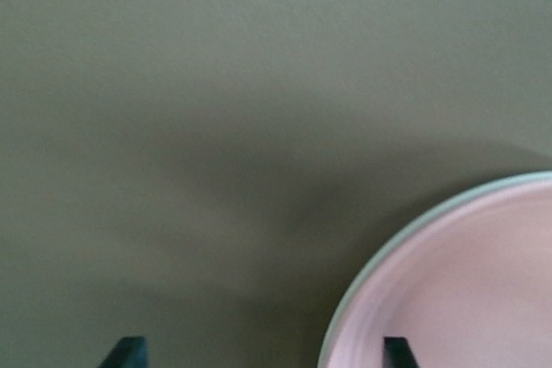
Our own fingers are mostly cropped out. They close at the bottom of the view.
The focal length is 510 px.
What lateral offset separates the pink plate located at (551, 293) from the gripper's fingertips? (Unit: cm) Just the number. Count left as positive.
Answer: -12
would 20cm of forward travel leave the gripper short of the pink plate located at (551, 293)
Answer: No
